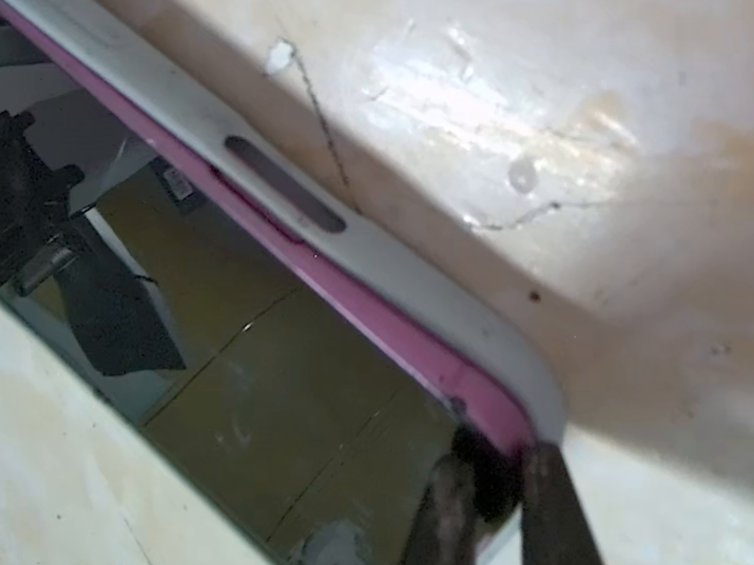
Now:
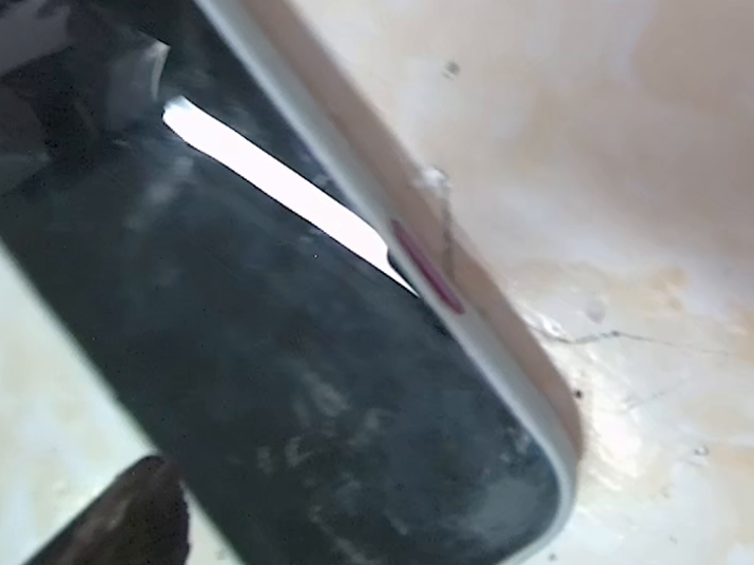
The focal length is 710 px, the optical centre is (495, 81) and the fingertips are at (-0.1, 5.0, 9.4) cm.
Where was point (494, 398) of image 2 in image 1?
[374, 345]
